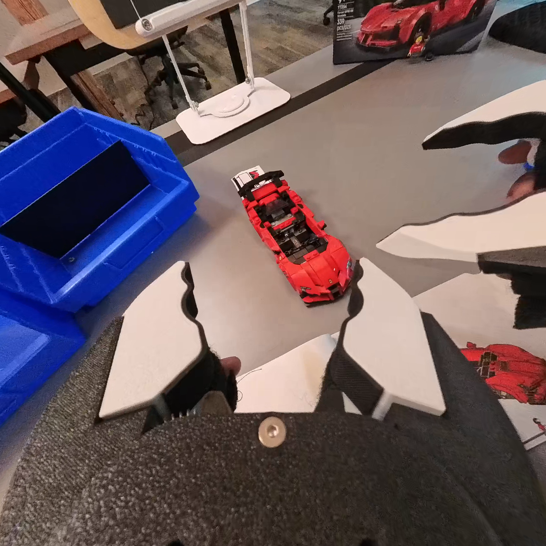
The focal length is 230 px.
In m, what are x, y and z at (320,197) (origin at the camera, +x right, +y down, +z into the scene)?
(0.066, -0.105, 0.318)

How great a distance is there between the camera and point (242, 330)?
245 millimetres

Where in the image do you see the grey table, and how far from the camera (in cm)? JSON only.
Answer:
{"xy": [369, 165], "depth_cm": 33.1}

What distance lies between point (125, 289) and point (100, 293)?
2.7cm

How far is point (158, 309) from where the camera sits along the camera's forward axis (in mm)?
89

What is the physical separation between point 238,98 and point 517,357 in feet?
1.948

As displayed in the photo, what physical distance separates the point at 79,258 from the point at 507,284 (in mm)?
525

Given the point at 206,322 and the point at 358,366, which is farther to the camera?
the point at 206,322

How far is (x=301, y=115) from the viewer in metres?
0.430

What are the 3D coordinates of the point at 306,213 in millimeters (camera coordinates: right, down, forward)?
(40, -70, 272)

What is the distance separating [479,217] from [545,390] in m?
0.174

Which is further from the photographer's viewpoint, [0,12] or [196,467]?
[0,12]

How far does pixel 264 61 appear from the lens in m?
2.269

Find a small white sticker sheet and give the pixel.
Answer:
(246, 177)

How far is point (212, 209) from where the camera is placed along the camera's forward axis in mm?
347

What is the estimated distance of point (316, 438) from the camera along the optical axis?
0.049 meters

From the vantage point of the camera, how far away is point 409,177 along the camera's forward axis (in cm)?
30.6

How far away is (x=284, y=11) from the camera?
2935 mm

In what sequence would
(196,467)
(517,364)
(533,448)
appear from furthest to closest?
(517,364), (533,448), (196,467)
